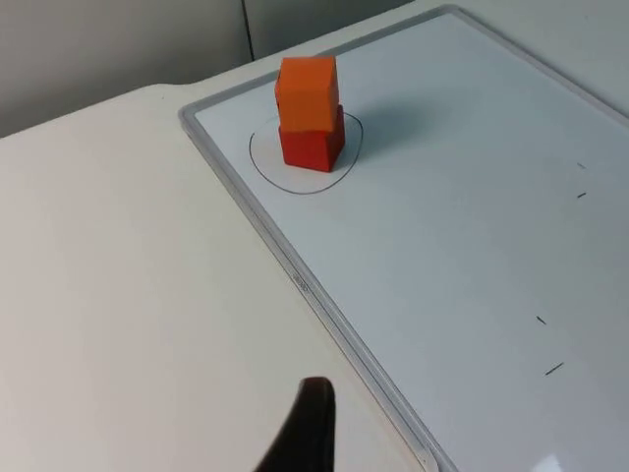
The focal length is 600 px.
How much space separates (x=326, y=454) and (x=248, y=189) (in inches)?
20.93

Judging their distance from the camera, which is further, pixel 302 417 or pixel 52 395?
pixel 52 395

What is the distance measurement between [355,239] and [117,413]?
0.803 feet

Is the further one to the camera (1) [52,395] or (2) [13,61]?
(2) [13,61]

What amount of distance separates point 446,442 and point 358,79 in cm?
44.1

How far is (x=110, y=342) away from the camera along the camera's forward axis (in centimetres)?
50.4

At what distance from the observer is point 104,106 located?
725 millimetres

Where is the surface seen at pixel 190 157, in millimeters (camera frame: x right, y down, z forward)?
(-137, -96, 652)

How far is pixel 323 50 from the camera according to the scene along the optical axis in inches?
29.71

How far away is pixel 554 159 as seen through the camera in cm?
59.3

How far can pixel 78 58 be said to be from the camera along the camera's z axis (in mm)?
736

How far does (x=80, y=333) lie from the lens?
513 mm

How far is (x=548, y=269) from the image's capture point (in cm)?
50.8

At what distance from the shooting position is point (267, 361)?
480 millimetres

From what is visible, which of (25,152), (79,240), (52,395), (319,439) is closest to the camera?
(319,439)

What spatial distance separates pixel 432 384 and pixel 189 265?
0.797 ft

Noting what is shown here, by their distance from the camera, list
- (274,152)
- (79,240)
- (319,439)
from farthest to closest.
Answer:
(274,152) > (79,240) > (319,439)

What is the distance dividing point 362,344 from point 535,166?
259mm

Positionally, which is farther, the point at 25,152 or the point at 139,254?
the point at 25,152

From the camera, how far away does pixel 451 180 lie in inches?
23.09

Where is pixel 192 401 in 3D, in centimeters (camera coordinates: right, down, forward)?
(-9.6, 11.8, 46.3)

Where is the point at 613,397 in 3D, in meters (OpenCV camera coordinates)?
(0.210, 0.107, 0.431)

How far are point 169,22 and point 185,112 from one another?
5.59 inches
